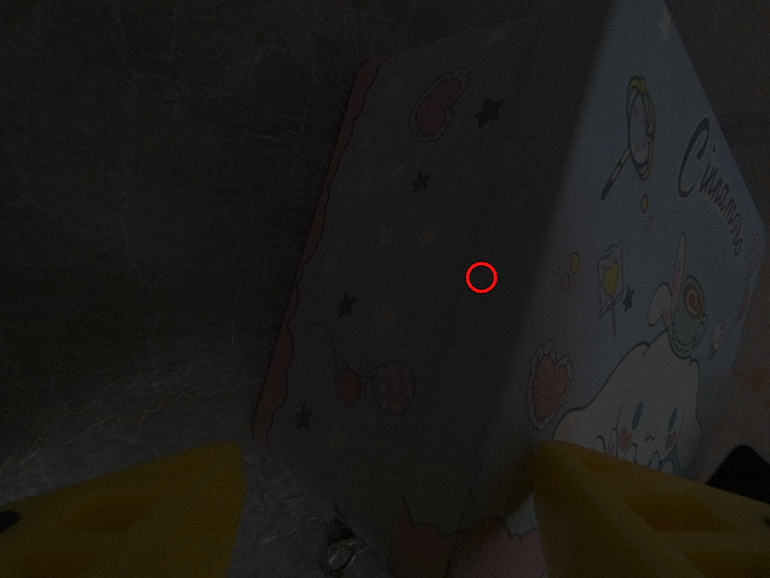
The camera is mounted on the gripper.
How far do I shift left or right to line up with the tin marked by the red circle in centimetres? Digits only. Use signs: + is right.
1.8
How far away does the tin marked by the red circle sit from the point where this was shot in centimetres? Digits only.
8.9
